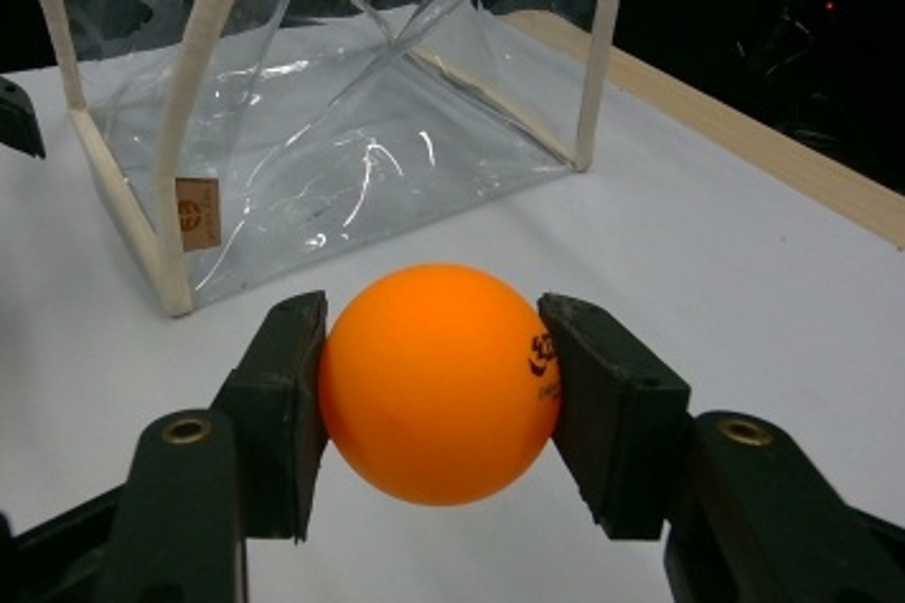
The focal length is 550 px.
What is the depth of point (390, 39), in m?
0.429
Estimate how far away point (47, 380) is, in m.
0.217
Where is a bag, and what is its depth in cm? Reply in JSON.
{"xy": [301, 125], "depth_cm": 35.5}
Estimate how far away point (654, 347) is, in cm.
24.1
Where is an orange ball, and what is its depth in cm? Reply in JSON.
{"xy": [438, 377], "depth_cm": 6.8}
